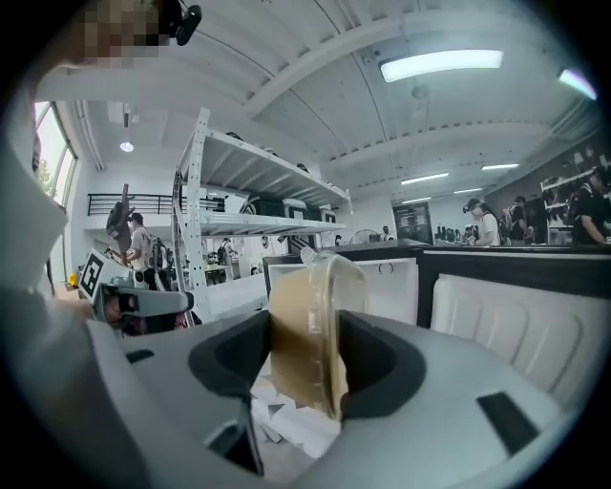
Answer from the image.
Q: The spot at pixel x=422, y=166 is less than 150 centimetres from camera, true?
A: No
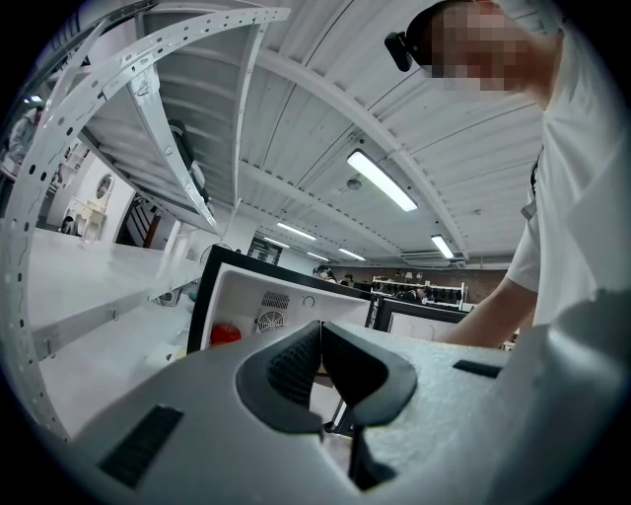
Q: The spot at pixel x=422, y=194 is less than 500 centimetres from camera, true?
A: Yes
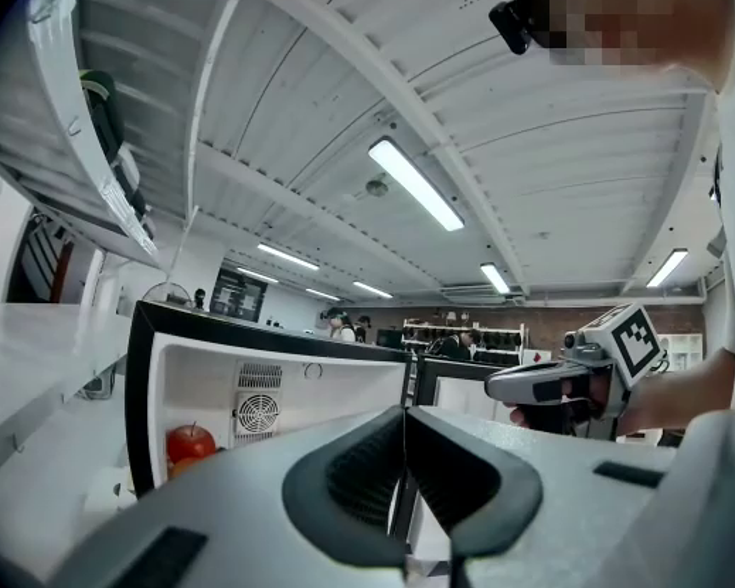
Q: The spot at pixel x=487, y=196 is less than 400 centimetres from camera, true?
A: Yes
